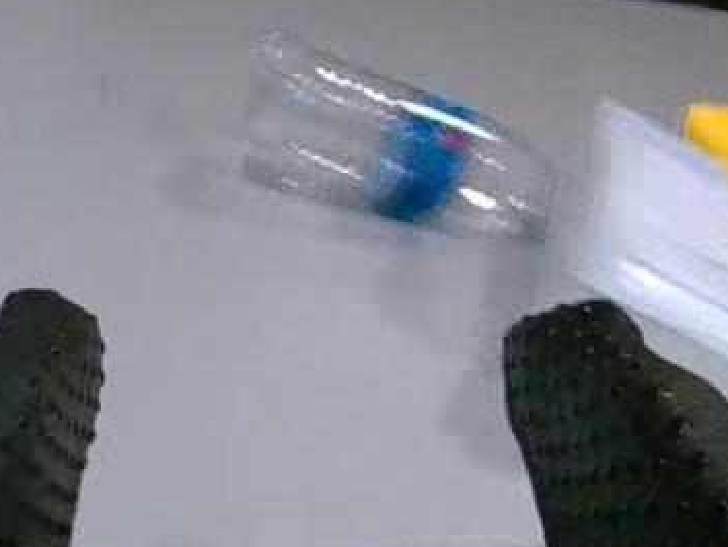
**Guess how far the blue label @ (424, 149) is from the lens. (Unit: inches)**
around 12.9 inches

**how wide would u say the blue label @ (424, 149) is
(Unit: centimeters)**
around 3.1 centimeters

